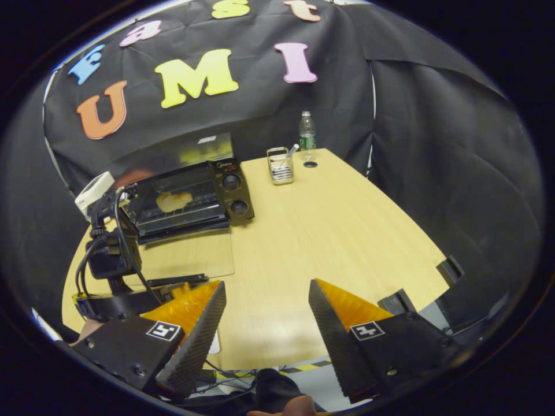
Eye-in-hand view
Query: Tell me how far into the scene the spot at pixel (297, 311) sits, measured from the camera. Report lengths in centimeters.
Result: 27.3 cm
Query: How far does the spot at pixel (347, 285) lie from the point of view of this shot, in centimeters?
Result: 29.9 cm
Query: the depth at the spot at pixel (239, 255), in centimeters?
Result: 38.9 cm
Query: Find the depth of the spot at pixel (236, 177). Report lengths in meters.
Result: 0.387 m
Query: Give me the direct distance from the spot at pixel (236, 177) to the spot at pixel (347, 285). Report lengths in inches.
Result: 13.2 in
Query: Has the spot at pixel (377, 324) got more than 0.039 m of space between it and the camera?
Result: yes
